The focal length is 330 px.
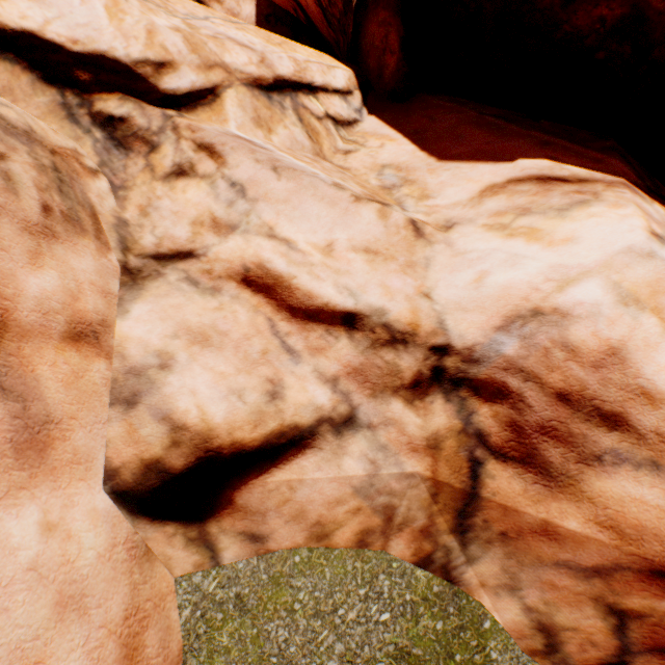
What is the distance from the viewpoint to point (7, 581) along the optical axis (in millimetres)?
2102

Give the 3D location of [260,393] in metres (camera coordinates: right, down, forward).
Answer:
(-0.76, 0.64, 3.52)

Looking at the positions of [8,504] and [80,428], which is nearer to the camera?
[8,504]

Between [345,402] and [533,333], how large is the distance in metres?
2.01

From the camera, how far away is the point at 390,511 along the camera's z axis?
10.8 ft

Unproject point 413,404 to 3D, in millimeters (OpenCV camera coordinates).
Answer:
(847, 759, 3496)

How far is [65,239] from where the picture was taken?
12.1 feet

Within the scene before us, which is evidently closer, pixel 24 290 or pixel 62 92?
pixel 24 290

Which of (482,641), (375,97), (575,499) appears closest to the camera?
(575,499)

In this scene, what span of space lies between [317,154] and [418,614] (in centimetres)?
677

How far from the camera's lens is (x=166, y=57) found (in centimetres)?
567

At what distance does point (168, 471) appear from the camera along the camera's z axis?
300cm

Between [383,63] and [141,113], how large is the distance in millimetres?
4733

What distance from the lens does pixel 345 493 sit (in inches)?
126

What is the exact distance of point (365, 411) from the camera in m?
3.50

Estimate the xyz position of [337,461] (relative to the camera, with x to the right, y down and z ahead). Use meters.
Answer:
(0.05, 1.25, 3.21)

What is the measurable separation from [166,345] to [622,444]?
4546 mm

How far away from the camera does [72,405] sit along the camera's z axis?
9.68ft

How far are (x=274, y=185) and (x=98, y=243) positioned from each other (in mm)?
2374

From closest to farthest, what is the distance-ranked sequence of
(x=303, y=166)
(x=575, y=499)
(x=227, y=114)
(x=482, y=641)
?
(x=575, y=499)
(x=482, y=641)
(x=303, y=166)
(x=227, y=114)

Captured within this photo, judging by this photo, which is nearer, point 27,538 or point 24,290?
point 27,538

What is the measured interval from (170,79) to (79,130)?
175 centimetres

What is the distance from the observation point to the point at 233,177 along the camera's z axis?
4.79 metres
